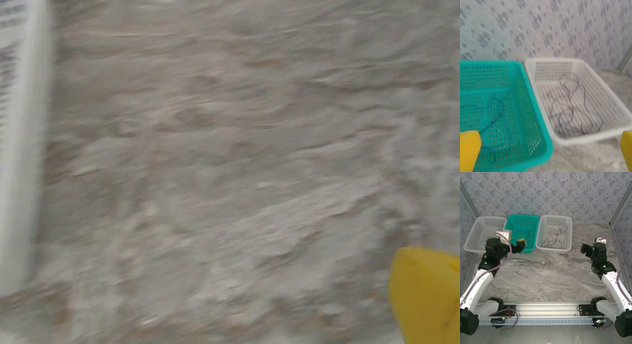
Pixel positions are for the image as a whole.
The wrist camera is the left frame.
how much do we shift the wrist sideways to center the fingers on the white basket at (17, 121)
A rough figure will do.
4in to the left
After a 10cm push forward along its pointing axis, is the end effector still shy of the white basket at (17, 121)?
yep
